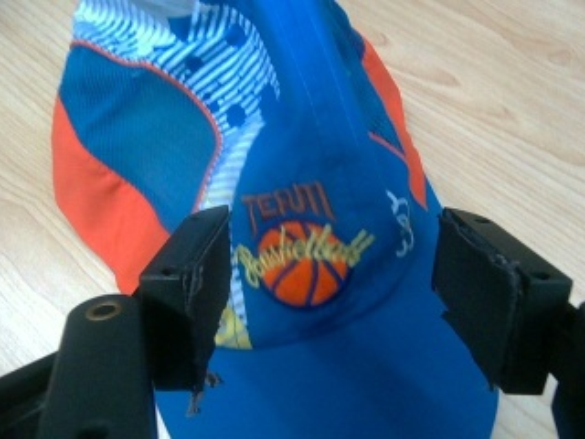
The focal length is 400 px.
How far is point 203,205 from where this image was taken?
0.160 meters

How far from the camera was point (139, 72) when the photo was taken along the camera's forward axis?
0.175 m

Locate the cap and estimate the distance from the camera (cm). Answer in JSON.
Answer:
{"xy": [300, 183], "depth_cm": 12.2}

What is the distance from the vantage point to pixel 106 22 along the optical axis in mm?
186

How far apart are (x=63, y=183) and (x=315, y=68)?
0.136 m

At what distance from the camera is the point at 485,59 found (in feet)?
0.794

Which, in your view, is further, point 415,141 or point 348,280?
point 415,141

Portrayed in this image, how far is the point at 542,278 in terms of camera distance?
69 millimetres

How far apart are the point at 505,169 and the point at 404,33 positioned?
0.107m

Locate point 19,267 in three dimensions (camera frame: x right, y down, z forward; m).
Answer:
(-0.134, 0.024, 0.194)

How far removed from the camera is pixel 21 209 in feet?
0.675

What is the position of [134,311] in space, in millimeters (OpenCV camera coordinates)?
(-26, 15, 66)

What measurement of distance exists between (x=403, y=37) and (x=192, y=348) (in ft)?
0.789

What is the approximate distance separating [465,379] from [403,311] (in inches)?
1.49

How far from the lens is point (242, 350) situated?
0.145 meters

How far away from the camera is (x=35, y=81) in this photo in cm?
23.7

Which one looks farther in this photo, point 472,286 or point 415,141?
point 415,141

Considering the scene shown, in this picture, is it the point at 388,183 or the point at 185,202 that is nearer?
the point at 388,183
